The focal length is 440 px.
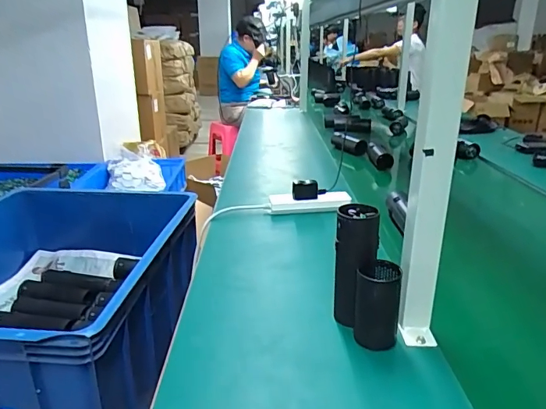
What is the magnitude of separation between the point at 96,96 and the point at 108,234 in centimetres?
116.7

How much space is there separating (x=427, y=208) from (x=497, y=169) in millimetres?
1046

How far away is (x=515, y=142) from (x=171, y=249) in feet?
4.311

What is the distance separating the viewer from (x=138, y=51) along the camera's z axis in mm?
2440

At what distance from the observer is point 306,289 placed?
0.693 metres

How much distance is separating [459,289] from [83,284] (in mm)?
1243

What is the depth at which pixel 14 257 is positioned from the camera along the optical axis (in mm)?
1143

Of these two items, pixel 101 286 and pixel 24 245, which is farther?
pixel 24 245

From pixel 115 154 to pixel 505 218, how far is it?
1.634m

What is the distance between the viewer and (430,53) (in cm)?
49.5

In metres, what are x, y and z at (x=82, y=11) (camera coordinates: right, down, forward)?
(-0.822, -0.832, 1.899)

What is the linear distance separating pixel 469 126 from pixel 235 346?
1623 millimetres

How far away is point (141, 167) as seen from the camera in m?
2.028

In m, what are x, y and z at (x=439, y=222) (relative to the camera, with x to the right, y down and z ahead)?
(0.205, 0.023, 0.543)

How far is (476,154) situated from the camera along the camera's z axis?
1.456 meters

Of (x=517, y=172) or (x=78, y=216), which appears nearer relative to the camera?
(x=78, y=216)

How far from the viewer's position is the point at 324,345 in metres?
0.570

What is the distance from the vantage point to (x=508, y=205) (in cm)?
144.5

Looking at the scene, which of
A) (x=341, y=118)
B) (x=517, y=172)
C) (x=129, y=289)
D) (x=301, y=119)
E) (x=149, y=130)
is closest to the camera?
(x=129, y=289)

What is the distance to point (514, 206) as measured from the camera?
1.438 m

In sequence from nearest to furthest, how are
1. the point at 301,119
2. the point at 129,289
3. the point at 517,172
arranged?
the point at 129,289, the point at 517,172, the point at 301,119

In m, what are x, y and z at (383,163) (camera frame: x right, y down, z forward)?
(0.333, -0.124, 1.331)
